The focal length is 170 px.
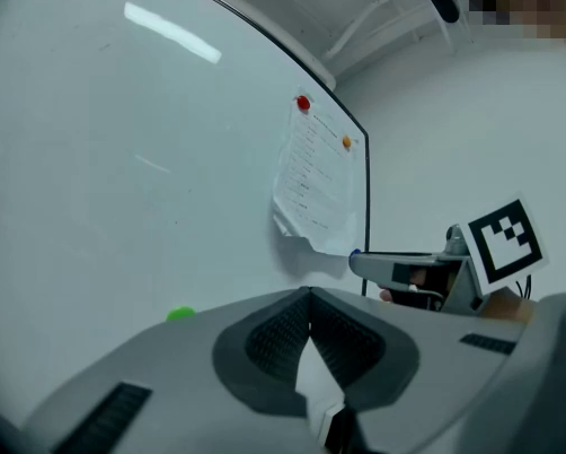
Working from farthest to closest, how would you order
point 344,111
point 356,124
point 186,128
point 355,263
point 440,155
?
point 440,155 → point 356,124 → point 344,111 → point 355,263 → point 186,128

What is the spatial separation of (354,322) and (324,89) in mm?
444

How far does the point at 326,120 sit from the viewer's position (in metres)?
0.31

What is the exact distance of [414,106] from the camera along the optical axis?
84.8cm

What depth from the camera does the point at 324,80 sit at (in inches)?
42.17

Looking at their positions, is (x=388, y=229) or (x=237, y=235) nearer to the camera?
(x=237, y=235)

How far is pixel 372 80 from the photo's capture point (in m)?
1.16

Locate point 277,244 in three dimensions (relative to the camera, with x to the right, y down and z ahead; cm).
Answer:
(-0.7, 2.3, 22.3)

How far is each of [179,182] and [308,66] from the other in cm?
150.7

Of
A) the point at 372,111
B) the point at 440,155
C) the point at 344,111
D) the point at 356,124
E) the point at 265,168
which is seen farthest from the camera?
the point at 372,111

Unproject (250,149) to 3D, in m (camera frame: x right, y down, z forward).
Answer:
(-0.043, -0.097, 0.202)

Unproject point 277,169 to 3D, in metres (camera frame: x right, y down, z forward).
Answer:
(-0.008, -0.073, 0.213)

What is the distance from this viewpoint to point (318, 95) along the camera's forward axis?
29.9 centimetres

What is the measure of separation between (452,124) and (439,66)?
2.245 ft

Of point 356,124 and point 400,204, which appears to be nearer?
point 356,124

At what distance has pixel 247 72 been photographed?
196 mm

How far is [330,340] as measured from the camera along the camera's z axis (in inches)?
3.48

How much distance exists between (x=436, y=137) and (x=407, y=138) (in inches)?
8.02

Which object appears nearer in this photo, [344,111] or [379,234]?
[344,111]

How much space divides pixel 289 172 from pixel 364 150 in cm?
31.4

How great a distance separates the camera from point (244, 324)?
71 millimetres

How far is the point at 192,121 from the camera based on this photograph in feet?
0.52

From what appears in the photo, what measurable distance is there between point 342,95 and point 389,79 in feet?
1.78
